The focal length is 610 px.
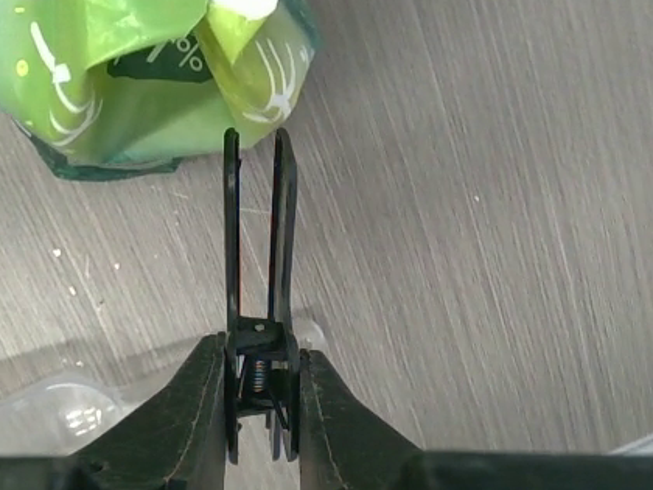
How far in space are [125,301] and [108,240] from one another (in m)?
0.034

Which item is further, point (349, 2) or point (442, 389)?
point (442, 389)

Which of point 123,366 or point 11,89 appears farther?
point 123,366

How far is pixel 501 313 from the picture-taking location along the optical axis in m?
0.379

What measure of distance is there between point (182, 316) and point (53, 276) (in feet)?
0.233

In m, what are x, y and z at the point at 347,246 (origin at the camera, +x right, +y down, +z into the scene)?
(0.011, 0.001, 0.347)

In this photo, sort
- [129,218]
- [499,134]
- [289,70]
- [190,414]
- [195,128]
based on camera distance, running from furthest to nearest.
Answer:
[499,134] → [129,218] → [195,128] → [289,70] → [190,414]

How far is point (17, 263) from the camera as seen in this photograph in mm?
303

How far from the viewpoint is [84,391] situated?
31.7 cm

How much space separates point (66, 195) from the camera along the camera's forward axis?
30.4 cm

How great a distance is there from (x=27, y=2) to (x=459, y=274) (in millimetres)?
278

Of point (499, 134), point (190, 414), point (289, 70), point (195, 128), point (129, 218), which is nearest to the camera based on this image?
point (190, 414)

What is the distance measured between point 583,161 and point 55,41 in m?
0.318

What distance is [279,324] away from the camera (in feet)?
0.450

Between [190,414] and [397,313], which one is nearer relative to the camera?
[190,414]

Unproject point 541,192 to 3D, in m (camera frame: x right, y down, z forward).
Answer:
(0.126, -0.031, 0.373)

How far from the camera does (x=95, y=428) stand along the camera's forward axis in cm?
31.5

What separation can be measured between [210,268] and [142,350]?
5.9 centimetres

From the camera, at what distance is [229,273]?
13.6cm

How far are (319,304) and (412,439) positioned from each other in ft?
0.356

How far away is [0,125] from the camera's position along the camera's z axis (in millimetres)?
292

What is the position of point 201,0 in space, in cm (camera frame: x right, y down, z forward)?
(-2.3, -4.4, 11.2)

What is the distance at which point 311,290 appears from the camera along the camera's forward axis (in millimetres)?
345
